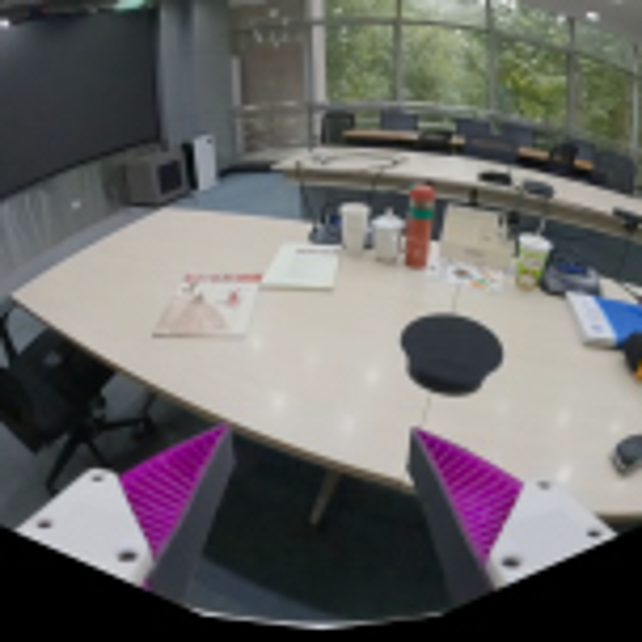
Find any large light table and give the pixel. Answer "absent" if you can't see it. <314, 373>
